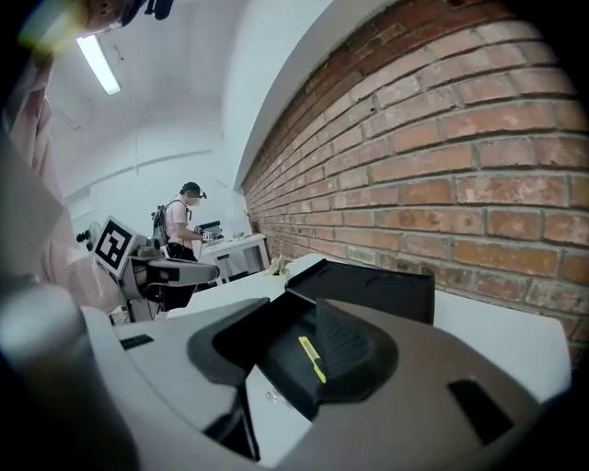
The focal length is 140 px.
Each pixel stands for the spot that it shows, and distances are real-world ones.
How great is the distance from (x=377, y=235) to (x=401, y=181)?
0.15 m

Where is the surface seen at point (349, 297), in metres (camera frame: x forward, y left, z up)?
(0.199, -0.085, -0.103)

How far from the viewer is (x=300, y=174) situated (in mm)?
594

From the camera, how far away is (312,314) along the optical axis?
0.24 meters

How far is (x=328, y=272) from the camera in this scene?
0.29 metres

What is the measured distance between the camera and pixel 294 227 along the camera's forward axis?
762 millimetres

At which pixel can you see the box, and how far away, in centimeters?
(368, 287), 21.0 centimeters

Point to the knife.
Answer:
(312,358)

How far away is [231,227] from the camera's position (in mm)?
1324

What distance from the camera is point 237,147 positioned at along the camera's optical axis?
0.99 meters

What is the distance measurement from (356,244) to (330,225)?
126mm

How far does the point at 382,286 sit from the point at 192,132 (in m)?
2.81

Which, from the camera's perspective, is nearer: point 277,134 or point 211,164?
point 277,134

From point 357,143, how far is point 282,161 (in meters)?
0.49

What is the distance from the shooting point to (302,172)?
0.58 metres

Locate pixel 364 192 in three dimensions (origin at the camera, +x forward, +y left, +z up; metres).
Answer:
(0.346, -0.189, 0.110)

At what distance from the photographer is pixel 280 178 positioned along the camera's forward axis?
0.78 meters

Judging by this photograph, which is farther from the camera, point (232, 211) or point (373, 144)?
point (232, 211)

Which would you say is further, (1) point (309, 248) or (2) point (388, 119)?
(1) point (309, 248)

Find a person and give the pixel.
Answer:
[183, 225]
